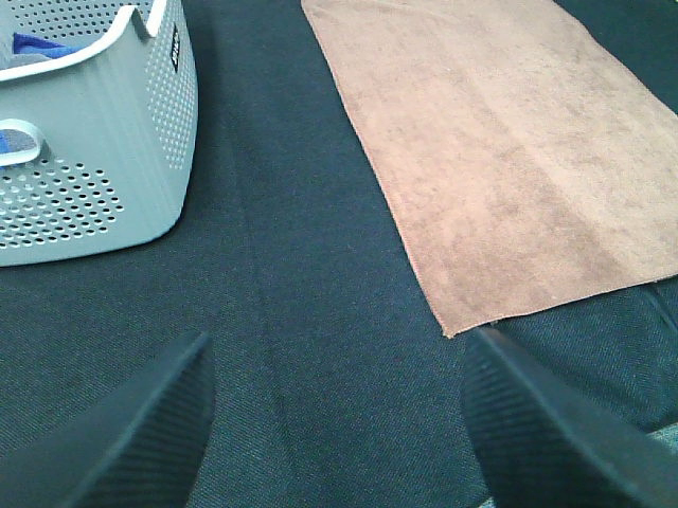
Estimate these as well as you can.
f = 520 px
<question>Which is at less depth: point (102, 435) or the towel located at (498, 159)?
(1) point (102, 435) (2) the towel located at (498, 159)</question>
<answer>1</answer>
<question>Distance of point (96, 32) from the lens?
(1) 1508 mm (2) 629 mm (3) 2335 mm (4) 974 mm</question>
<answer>2</answer>
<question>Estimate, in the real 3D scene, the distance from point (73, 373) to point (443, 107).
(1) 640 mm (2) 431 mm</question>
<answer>2</answer>
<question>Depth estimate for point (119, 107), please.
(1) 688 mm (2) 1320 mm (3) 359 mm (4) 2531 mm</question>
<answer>3</answer>
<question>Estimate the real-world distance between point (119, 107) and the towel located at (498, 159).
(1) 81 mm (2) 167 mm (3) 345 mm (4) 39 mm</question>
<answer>3</answer>
